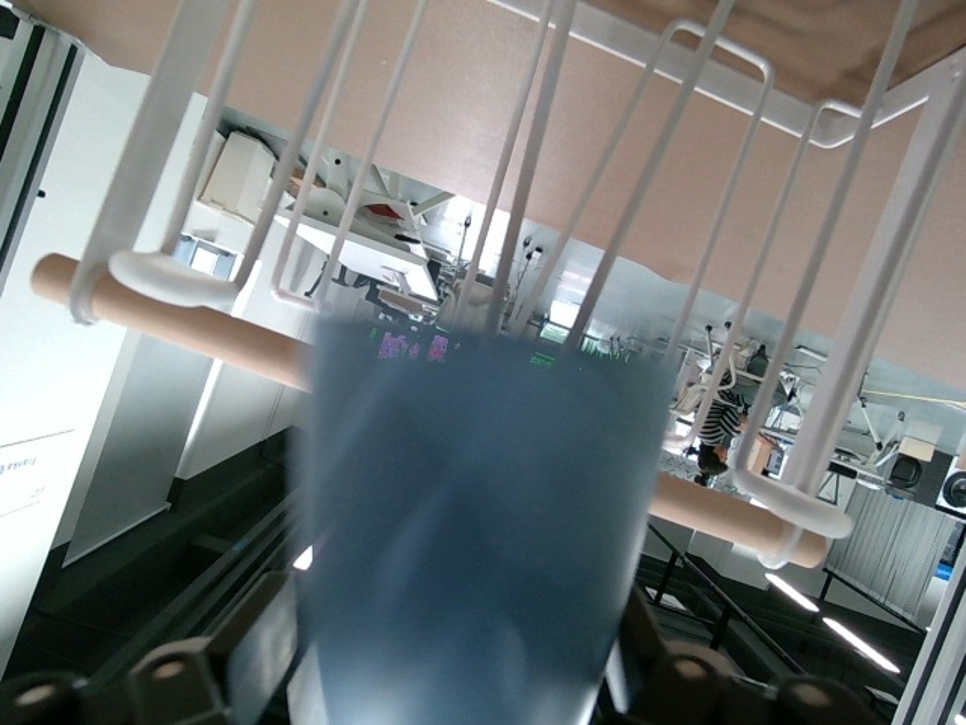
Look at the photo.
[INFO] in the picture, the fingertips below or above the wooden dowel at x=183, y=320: below
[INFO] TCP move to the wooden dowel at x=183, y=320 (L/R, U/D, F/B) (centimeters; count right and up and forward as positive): [-7.6, 7.6, 0.6]
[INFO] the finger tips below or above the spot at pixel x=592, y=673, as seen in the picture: above
